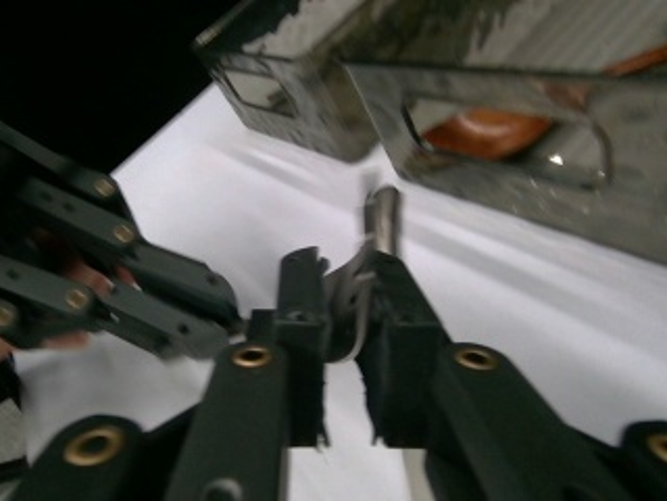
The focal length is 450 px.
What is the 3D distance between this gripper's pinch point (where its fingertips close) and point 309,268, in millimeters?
23

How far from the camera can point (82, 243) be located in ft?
0.506

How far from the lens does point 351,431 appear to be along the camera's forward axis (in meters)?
0.175

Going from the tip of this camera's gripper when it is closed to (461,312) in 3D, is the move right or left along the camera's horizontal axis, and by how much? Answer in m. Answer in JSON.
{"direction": "right", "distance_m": 0.053}

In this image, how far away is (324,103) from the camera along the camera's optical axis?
251mm

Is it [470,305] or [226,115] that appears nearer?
[470,305]

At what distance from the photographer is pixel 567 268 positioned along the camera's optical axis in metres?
0.179

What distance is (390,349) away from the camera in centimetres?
7.2

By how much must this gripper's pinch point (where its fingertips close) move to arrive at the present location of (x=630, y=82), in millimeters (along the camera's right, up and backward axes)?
(75, 48, -6)

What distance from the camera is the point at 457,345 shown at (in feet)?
0.240

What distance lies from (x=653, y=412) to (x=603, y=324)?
30 millimetres

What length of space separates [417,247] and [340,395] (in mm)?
77

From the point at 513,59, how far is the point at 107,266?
0.250 metres

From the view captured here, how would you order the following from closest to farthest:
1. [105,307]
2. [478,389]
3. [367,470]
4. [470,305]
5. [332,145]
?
[478,389] < [105,307] < [367,470] < [470,305] < [332,145]

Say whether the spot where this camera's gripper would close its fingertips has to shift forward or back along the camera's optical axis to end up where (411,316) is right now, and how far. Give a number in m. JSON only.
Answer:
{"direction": "back", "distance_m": 0.039}

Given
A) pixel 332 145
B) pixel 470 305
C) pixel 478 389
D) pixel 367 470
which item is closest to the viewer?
pixel 478 389

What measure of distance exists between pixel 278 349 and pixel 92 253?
4.76 inches

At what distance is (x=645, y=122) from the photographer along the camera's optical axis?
12.5 centimetres

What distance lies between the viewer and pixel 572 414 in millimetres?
148

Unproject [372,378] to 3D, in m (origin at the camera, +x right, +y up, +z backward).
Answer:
(0.007, -0.022, -0.080)

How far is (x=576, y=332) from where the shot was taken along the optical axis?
163 millimetres

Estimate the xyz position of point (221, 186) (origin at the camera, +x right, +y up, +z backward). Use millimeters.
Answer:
(-86, 49, -340)

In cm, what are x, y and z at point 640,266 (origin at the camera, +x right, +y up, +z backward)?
(10.6, -0.5, -16.8)

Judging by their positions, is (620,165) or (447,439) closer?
(447,439)

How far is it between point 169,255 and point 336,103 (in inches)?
5.86

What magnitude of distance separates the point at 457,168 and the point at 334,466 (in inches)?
5.23
